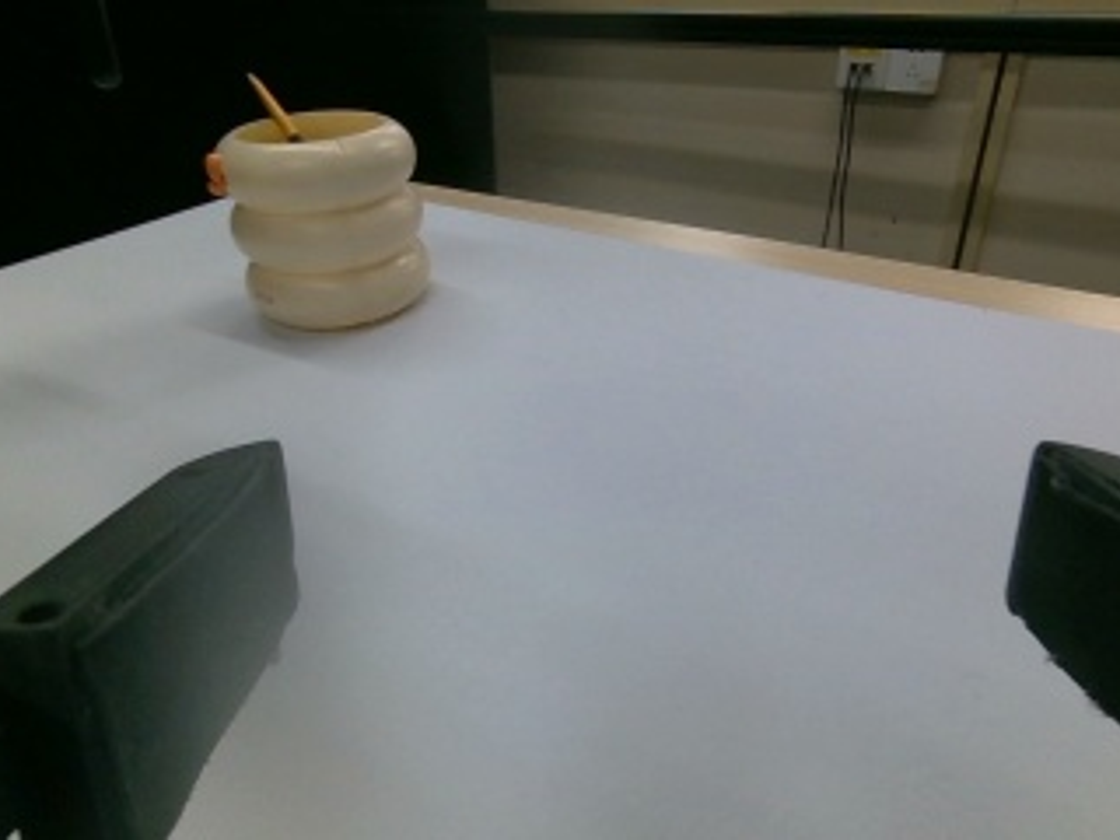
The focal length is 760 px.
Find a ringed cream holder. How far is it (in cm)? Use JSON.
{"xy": [330, 211], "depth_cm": 37.7}
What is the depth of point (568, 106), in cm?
165.9
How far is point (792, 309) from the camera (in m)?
0.413
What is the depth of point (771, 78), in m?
1.436
